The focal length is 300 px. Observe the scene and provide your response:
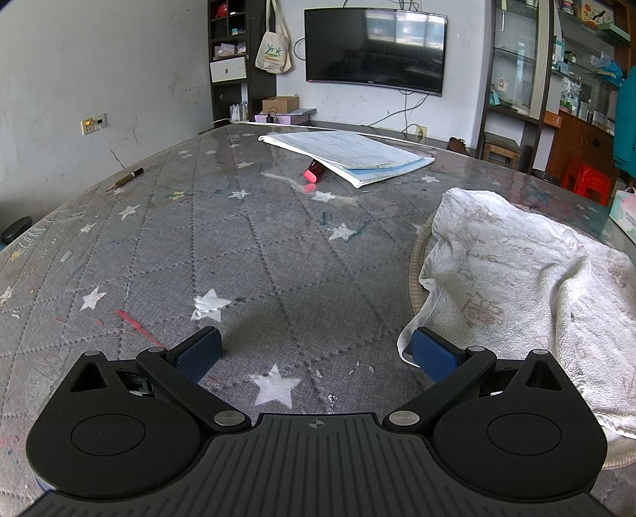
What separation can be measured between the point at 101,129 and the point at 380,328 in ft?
6.140

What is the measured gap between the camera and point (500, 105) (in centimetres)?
134.9

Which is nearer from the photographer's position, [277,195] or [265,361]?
[265,361]

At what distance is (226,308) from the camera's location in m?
0.175

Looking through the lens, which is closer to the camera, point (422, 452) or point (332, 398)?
point (422, 452)

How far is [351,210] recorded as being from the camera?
10.85 inches

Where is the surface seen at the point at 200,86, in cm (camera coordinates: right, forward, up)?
(-89.1, 189.9, 134.5)

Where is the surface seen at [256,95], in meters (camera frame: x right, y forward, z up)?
(-0.458, 2.035, 1.279)

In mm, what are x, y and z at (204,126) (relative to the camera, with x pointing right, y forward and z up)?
(-889, 2098, 1068)

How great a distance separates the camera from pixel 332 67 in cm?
187.2

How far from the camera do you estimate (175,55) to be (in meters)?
1.548

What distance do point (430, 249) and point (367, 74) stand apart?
2099 mm

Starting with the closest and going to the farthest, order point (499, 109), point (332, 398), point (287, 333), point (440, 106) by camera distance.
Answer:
point (332, 398) → point (287, 333) → point (499, 109) → point (440, 106)

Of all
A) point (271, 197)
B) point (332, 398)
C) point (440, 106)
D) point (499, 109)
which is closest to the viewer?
point (332, 398)

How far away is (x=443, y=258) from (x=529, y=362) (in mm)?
152

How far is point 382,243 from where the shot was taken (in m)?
0.233

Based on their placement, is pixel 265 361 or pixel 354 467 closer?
pixel 354 467

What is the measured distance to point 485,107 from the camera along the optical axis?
1.379 meters

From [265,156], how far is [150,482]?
0.420 meters

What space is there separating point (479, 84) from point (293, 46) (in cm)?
141.1

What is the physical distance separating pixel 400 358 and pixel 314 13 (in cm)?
239.2

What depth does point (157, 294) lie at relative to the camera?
182 millimetres

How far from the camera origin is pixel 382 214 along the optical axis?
0.271 m
